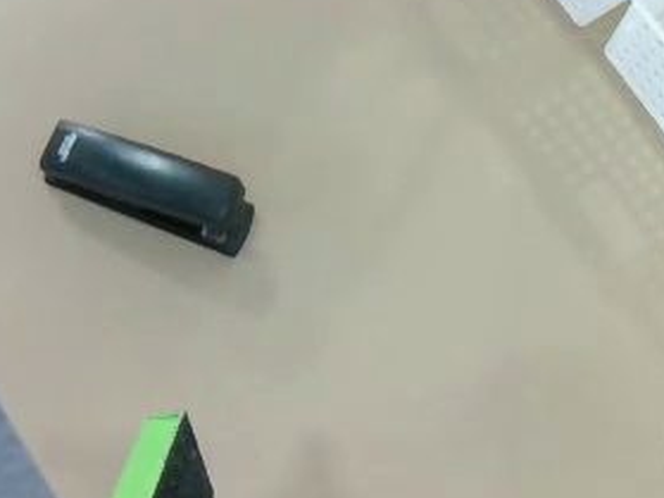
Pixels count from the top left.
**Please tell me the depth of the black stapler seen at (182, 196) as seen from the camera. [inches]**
17.0 in

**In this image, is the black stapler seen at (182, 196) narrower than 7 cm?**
Yep

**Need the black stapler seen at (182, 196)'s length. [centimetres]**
11.9 cm

